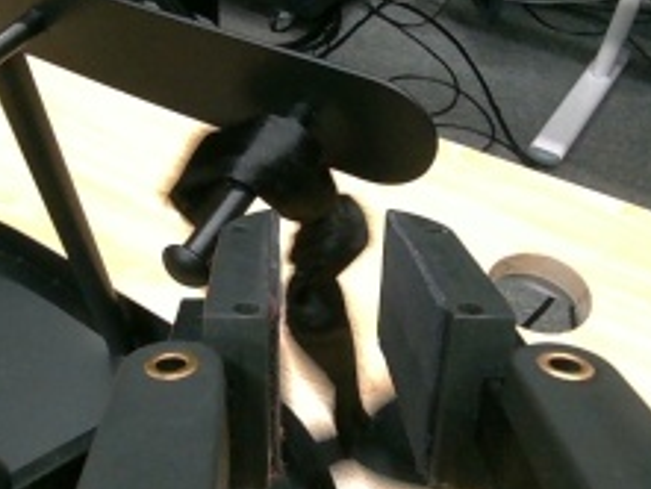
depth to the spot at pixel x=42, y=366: 28.1 centimeters.
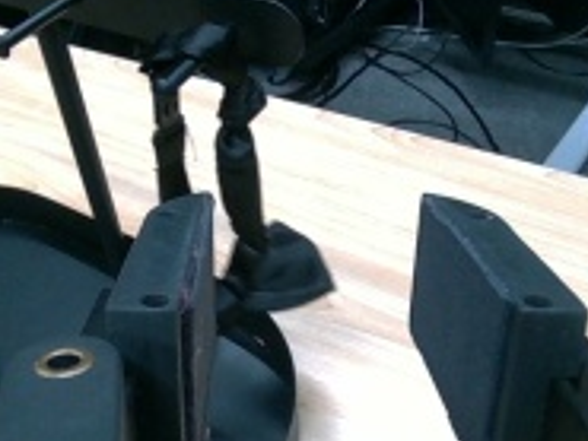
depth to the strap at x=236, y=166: 24.3 centimeters.
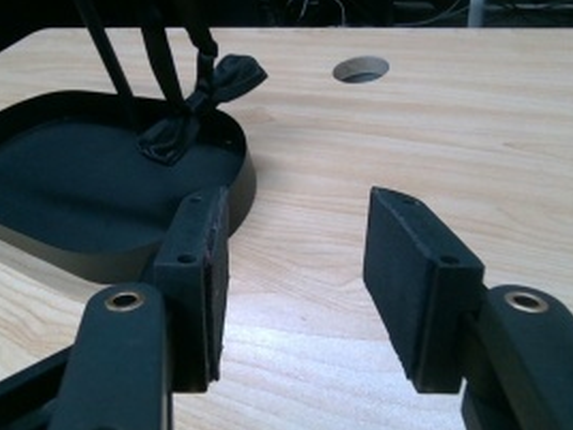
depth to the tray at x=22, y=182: 37.9 centimeters.
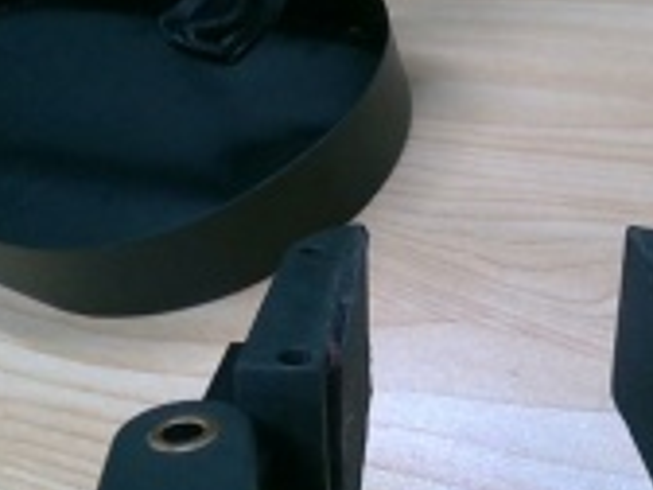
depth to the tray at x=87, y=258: 23.6 centimeters.
